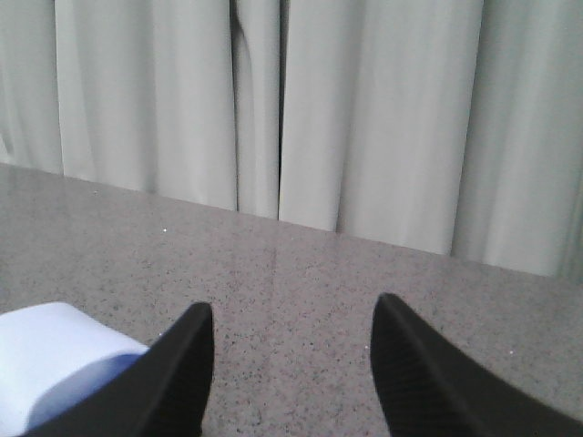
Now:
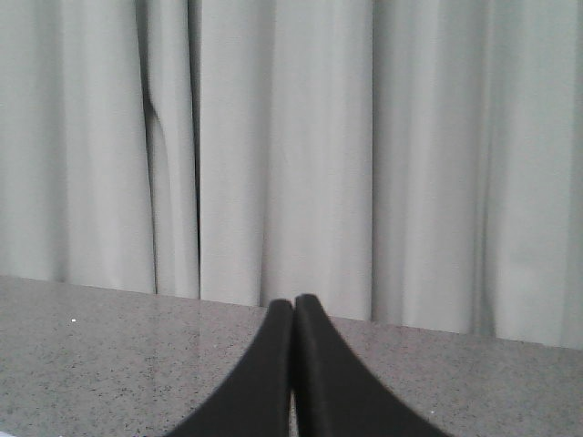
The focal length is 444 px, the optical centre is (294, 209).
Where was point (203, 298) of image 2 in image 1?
[282, 219]
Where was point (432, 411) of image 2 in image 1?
[511, 352]
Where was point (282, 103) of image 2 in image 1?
[376, 18]
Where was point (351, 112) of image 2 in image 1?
[454, 30]
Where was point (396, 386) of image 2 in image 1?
[474, 323]
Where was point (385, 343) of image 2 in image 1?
[464, 279]
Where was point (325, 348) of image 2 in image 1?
on the gripper
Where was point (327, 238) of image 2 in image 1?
[412, 168]
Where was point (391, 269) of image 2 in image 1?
[478, 205]
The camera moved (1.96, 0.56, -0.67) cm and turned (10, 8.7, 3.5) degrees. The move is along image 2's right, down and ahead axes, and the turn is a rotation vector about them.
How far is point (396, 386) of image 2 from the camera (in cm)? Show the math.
Same point in image 1: (474, 323)
Lens distortion: small
With the camera's turn undone = (474, 323) rotated by (-10, -8.7, -3.5) degrees = (416, 393)
Parallax in x = 416 - 396 = 20 px
Pixels from centre = 416 - 294 = 122 px
Depth = (focal length · move right - pixels from centre · move ahead) / parallax = (444 · 1.96 - 122 · (-0.67)) / 20 = (870.24 - (-81.74)) / 20 = 951.98 / 20 = 47.6 cm
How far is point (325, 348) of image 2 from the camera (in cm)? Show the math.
Same point in image 1: it moves with the camera, so can't triangulate
Estimated depth ≈ 8.6 cm
